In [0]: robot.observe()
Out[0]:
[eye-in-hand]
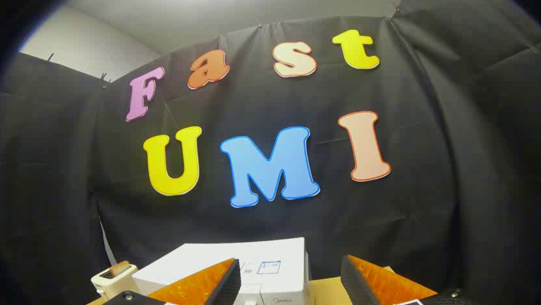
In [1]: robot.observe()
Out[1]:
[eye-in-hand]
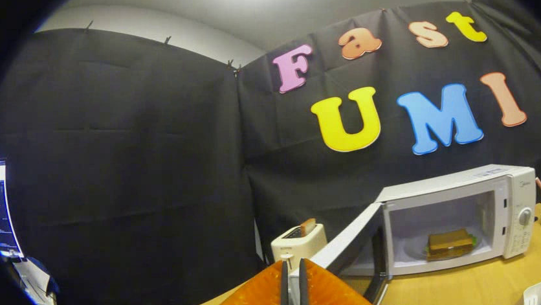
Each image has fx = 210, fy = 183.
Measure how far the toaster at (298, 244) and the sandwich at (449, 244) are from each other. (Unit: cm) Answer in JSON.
{"result_cm": 38.5}
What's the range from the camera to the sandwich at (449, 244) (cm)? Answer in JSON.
{"result_cm": 30.9}
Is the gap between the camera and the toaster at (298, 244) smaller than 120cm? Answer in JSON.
{"result": true}
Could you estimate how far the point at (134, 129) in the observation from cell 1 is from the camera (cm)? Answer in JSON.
{"result_cm": 73.2}
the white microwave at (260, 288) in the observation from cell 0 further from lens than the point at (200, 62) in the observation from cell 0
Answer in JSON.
{"result": false}
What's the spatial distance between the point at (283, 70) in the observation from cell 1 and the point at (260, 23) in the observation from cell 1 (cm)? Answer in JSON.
{"result_cm": 146.1}
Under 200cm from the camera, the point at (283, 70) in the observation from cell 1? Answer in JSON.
{"result": true}
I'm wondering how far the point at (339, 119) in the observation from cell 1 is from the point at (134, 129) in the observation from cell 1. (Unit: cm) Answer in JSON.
{"result_cm": 88.1}
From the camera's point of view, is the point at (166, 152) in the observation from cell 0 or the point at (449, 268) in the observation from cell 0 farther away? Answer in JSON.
{"result": "point at (166, 152) in the observation from cell 0"}
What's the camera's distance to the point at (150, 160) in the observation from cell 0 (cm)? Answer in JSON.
{"result_cm": 85.7}
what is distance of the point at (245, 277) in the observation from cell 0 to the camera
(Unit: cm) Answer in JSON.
{"result_cm": 33.4}
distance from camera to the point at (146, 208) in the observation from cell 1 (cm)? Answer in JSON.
{"result_cm": 67.9}
